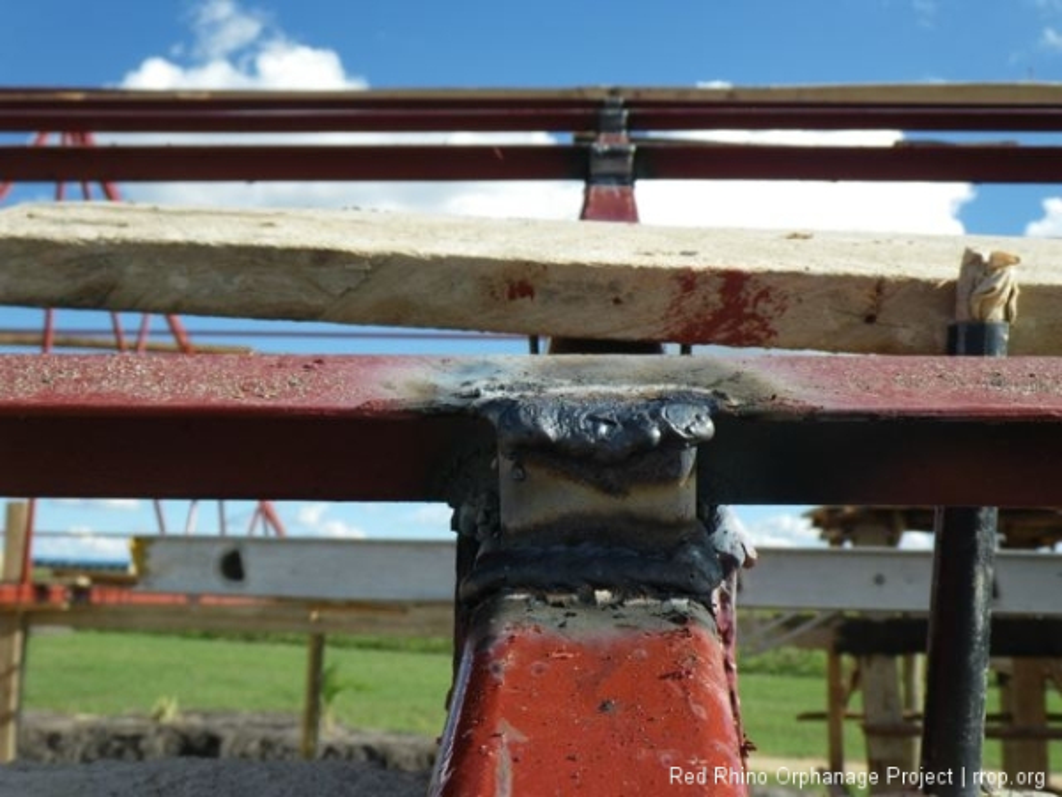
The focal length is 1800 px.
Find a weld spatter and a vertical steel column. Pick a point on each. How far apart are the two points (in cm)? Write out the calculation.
Weld spatter: at (600, 425), depth ≈ 44.9 cm
Vertical steel column: at (961, 619), depth ≈ 61.6 cm
Gap in the image plane ≈ 14.7 cm
Depth gap = 61.6 - 44.9 = 16.7 cm
Distance = √(gap in the image plane² + depth gap²) = √(14.7² + 16.7²) = 22.2 cm
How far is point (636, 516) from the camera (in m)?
0.459
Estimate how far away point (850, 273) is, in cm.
59.2
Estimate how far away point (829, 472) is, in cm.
48.0
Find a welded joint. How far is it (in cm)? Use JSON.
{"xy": [597, 502], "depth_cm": 45.7}
